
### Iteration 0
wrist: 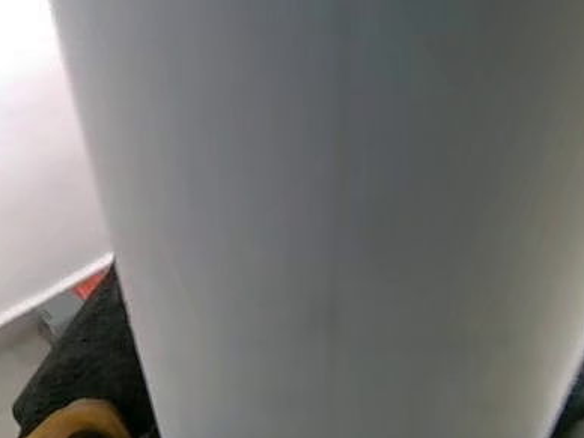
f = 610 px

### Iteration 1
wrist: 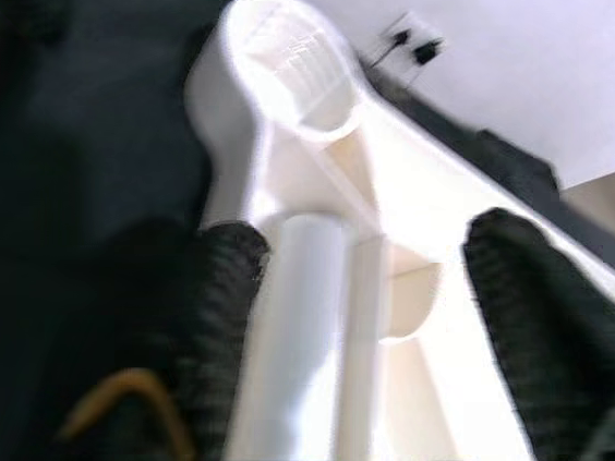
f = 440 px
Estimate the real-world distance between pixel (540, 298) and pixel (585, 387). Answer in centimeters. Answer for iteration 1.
1.4

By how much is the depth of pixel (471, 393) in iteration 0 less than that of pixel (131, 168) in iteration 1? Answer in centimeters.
8.5

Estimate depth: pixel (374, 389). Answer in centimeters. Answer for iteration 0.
6.4

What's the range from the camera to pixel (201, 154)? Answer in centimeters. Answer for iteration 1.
17.0

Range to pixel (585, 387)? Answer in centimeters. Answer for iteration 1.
6.0

